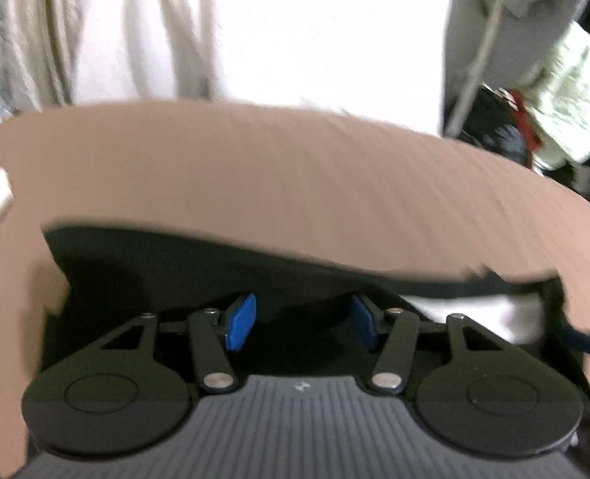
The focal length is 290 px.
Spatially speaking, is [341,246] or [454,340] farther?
[341,246]

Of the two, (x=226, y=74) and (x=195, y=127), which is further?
(x=226, y=74)

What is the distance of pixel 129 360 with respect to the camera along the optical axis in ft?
0.205

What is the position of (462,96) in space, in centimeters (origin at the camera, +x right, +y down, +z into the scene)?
(44.0, -38.2, 59.5)

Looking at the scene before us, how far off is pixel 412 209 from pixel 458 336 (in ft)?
0.619

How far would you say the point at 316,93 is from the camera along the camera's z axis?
1.518ft

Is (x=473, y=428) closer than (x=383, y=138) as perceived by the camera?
Yes

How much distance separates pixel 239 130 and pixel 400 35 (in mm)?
370

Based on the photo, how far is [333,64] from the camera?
432 mm

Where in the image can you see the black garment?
(182,270)

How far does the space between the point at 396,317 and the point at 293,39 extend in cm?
47.4

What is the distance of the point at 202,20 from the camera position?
36.2 cm

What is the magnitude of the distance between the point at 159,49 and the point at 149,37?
38 mm

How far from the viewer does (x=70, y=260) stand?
14.6 cm

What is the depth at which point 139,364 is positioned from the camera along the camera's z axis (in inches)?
2.44

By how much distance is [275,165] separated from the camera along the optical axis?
259 mm

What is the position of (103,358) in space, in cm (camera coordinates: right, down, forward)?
(-5.3, 3.3, 6.1)

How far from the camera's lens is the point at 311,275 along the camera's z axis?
14.7 centimetres
